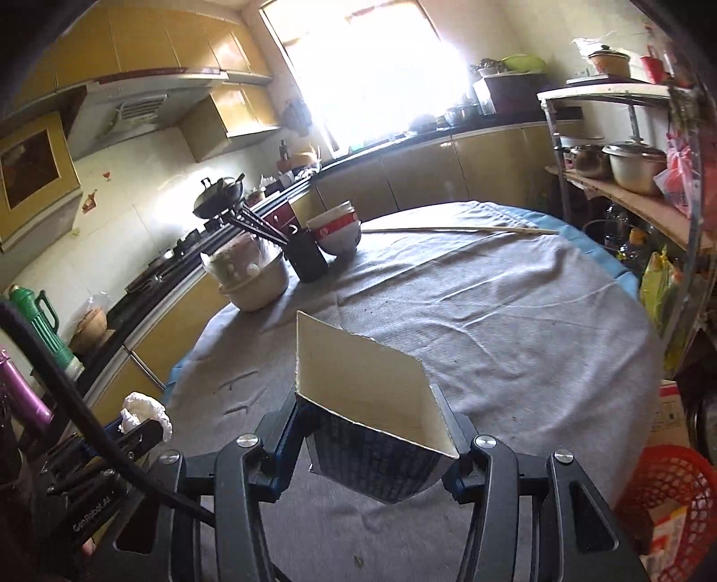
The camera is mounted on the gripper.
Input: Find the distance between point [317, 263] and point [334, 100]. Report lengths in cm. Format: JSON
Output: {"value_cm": 188.3}
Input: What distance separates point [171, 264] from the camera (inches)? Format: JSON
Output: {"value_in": 28.2}
